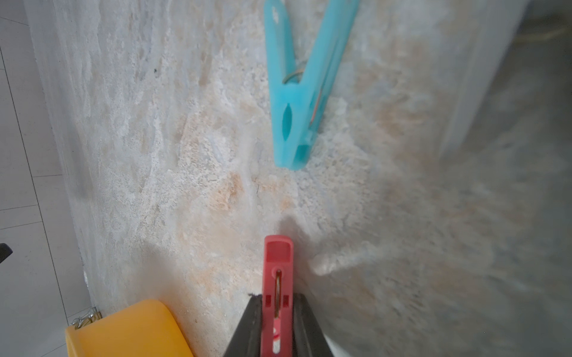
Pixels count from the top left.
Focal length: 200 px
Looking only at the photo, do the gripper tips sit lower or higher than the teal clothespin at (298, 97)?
lower
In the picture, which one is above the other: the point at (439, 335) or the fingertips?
the fingertips
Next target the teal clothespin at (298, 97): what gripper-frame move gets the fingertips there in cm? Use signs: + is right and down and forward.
[0.6, -8.3, 1.0]
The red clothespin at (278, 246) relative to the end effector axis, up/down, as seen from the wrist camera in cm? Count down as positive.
-2.8
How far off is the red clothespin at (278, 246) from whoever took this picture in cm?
8.7
